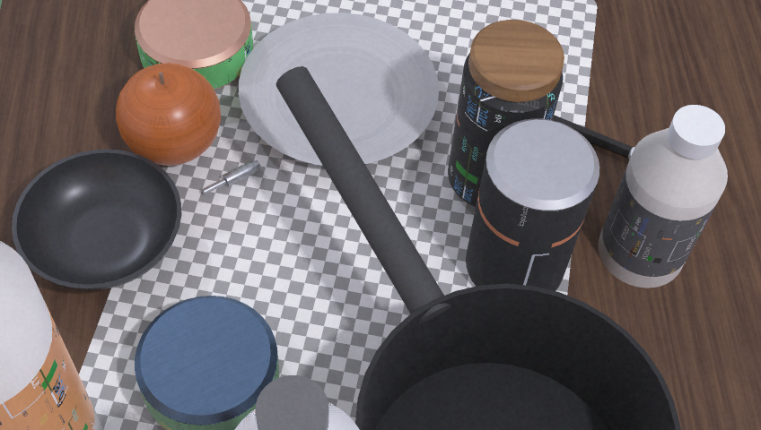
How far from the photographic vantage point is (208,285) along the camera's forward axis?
2.306 ft

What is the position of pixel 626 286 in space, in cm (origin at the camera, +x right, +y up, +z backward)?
(16.5, -4.8, -71.5)

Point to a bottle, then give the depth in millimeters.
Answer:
(665, 199), 635 millimeters

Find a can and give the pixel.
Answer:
(205, 364)

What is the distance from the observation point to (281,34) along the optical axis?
807 mm

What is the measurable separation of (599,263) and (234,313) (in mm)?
249

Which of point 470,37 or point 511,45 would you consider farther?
point 470,37

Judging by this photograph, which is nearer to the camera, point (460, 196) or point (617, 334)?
point (617, 334)

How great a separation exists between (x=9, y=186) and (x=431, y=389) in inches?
12.77

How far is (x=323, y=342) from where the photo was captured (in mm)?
683

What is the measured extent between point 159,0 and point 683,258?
419 mm

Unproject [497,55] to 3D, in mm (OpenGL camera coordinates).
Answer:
(71, 97, -646)

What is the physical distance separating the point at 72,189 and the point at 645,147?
0.38 m

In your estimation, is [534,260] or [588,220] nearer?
[534,260]

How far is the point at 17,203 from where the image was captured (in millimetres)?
699

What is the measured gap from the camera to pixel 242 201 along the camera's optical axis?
74.0 cm

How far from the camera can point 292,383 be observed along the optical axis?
0.44 meters

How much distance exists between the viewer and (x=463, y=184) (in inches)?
28.64

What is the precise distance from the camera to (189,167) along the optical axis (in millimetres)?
755
